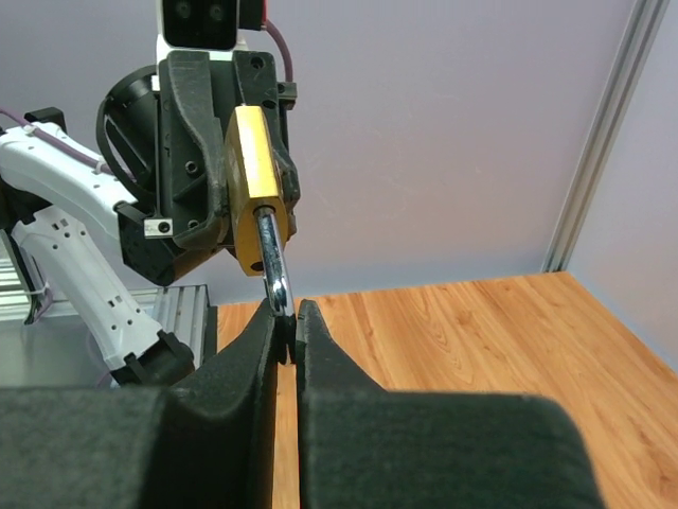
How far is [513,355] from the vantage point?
751mm

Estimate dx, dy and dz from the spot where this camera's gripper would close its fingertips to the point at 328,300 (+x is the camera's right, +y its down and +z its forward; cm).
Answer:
(-0.5, 6.6, 69.7)

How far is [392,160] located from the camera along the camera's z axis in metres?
0.79

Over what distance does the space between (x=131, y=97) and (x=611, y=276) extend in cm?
85.5

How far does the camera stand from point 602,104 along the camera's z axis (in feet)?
2.66

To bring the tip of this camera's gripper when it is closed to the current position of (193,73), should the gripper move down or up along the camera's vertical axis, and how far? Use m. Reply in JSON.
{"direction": "up", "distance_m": 0.108}

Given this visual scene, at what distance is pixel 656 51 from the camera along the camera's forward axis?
28.87 inches

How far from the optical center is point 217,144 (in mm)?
187

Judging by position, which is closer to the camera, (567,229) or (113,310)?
(113,310)

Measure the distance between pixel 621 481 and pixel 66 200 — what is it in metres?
0.70

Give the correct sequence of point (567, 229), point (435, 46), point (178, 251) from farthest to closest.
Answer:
point (567, 229)
point (435, 46)
point (178, 251)

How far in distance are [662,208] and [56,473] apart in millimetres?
894

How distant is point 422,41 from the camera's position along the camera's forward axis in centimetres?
69.6

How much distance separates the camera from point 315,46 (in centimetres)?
66.7

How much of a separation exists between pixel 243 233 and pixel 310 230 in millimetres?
686

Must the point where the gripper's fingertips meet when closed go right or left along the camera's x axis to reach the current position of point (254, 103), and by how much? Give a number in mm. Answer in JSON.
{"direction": "left", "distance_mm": 26}

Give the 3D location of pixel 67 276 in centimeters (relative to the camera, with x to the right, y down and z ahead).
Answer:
(-29.6, 2.4, 47.6)

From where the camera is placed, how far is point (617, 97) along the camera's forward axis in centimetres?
79.2

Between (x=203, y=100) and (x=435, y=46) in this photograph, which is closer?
(x=203, y=100)

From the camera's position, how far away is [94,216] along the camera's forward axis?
376 millimetres

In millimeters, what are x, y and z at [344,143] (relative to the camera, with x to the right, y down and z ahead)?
(8, -184, 757)

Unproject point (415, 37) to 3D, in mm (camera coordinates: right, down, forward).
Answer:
(115, -327, 691)

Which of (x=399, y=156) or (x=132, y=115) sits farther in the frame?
(x=399, y=156)

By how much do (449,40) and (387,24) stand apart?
10.4cm

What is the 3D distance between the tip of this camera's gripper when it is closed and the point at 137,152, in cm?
22.4

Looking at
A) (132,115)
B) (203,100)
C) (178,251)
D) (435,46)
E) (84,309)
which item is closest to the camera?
(203,100)

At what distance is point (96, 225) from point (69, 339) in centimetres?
45.0
